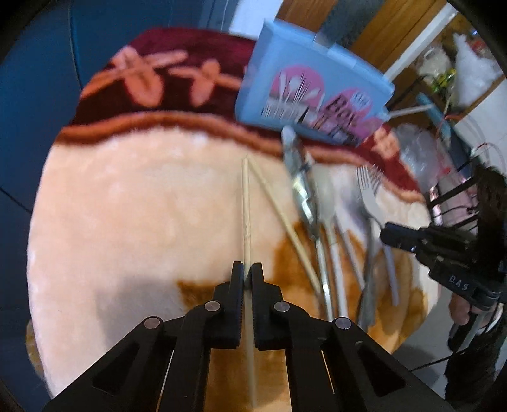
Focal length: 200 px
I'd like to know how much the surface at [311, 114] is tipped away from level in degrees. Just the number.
88
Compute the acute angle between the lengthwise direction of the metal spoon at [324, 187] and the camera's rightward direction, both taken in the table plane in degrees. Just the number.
84
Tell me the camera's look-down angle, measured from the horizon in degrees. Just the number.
61
